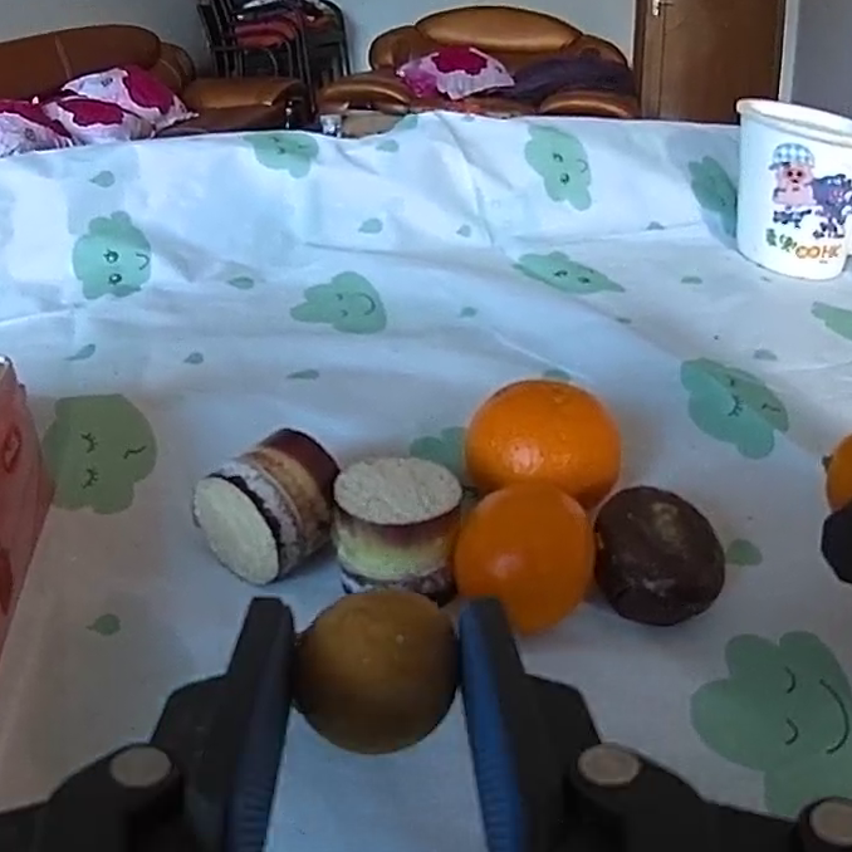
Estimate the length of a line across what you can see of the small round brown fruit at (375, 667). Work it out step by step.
True size ≈ 2.5 cm
Endpoints: (375, 589), (375, 753)
Apparent size = 753 − 589 = 164 px
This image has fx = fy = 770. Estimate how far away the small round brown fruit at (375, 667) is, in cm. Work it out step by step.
Distance from the camera = focal length × true size / apparent size = 770 × 2.5 / 164 = 11.7 cm
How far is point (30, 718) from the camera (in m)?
0.165
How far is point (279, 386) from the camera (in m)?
0.299
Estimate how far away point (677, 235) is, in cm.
46.7
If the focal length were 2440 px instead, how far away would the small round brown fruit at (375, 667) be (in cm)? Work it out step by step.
Distance from the camera = focal length × true size / apparent size = 2440 × 2.5 / 164 = 37.2 cm
